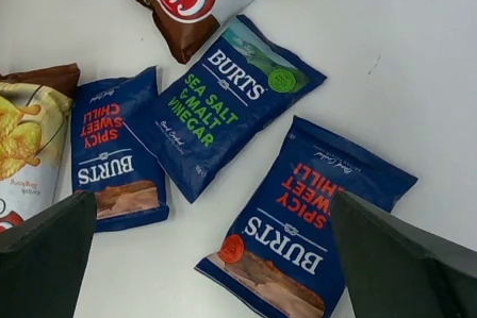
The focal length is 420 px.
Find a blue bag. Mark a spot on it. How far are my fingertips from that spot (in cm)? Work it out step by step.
Where the fingertips would meet: pixel (211, 201), depth ≈ 14.9 cm
Blue bag: pixel (277, 262), depth ≈ 39.4 cm
Forward = object depth - fingertip depth = 39.4 - 14.9 = 24.5 cm
Right of the fingertips ≈ 6.0 cm
Down from the fingertips ≈ 9.0 cm
Total distance = √(forward² + right² + down²) = √(24.5² + 6.0² + 9.0²) = 26.8 cm
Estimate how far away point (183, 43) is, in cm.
49.2
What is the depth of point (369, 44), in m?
0.458
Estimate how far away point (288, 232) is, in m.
0.404
